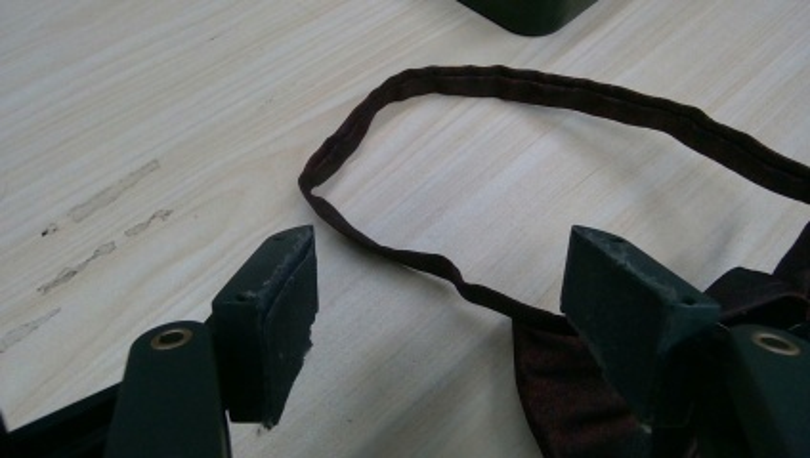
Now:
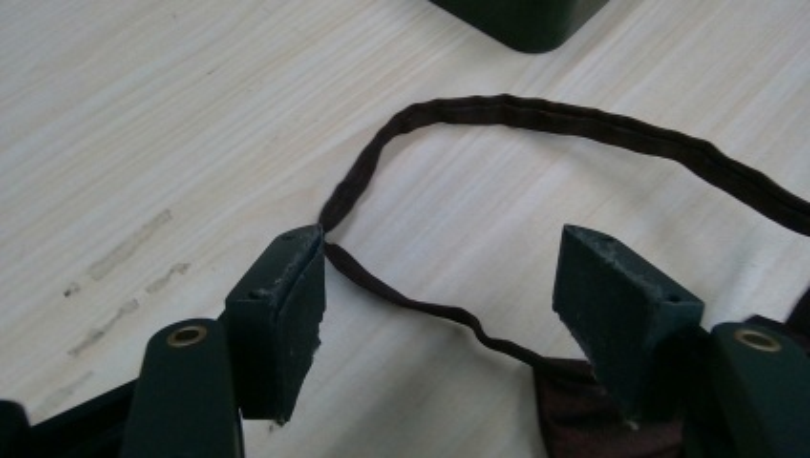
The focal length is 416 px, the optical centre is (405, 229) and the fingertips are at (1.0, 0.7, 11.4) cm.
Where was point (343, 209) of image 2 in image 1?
[330, 165]
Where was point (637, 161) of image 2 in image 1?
[627, 136]
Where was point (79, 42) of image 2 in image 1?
[87, 6]
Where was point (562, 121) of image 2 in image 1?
[554, 92]
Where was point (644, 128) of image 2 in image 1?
[634, 97]
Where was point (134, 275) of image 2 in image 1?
[115, 219]
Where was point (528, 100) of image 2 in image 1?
[521, 71]
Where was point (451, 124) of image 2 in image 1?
[445, 95]
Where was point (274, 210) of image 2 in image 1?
[262, 165]
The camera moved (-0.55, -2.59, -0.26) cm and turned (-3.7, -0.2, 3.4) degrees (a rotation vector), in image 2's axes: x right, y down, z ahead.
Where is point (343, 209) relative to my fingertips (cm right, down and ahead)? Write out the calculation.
In image 1: (330, 165)
Lens distortion: small
With the camera's turn undone = (330, 165) rotated by (3.7, 0.2, -3.4) degrees = (326, 142)
Parallax in y = 142 - 209 = -67 px
Pixels from centre = 142 - 229 = -87 px
Depth = (focal length · move down - pixels from centre · move ahead) / parallax = (416 · (-2.59) - (-87) · (-0.26)) / (-67) = (-1077.44 - 22.62) / (-67) = -1100.06 / (-67) = 16.4 cm
Right of the camera = (x - centre x) · depth / focal length = (343 - 405) · 16.4 / 416 = -2.4 cm
Down from the camera = (y - centre y) · depth / focal length = (209 - 229) · 16.4 / 416 = -0.8 cm
Offset = (right, down, depth) - fingertips = (-2.4, -0.8, 16.4) - (1.0, 0.7, 11.4) = (-3.4, -1.5, 5.0) cm
Between the fingers? no
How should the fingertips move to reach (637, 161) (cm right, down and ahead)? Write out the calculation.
In image 1: (627, 136)
Lens distortion: small
With the camera's turn undone = (627, 136) rotated by (3.7, 0.2, -3.4) degrees = (626, 94)
Parallax in y = 94 - 161 = -67 px
Pixels from centre = 94 - 229 = -135 px
Depth = (focal length · move down - pixels from centre · move ahead) / parallax = (416 · (-2.59) - (-135) · (-0.26)) / (-67) = (-1077.44 - 35.1) / (-67) = -1112.54 / (-67) = 16.6 cm
Right of the camera = (x - centre x) · depth / focal length = (637 - 405) · 16.6 / 416 = 9.3 cm
Down from the camera = (y - centre y) · depth / focal length = (161 - 229) · 16.6 / 416 = -2.7 cm
Offset = (right, down, depth) - fingertips = (9.3, -2.7, 16.6) - (1.0, 0.7, 11.4) = (8.3, -3.4, 5.2) cm
Between the fingers? no
